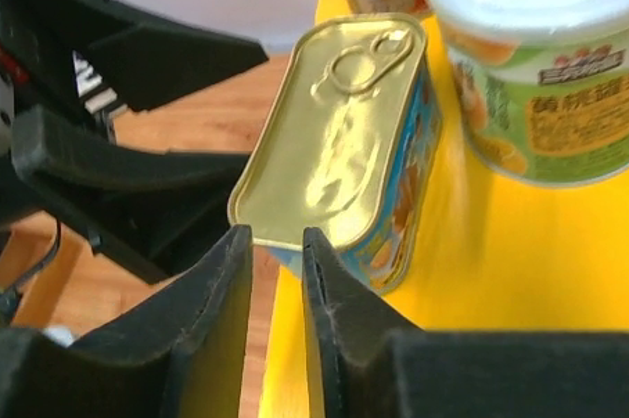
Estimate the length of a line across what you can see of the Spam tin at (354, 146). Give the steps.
Actual size ~ 6.6 cm
Opposite edges: (266, 125), (430, 164)
Apparent size = sqrt((430 - 266)**2 + (164 - 125)**2) = 169 px
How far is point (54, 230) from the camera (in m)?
0.761
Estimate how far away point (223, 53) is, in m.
0.269
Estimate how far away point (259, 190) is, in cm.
18.9
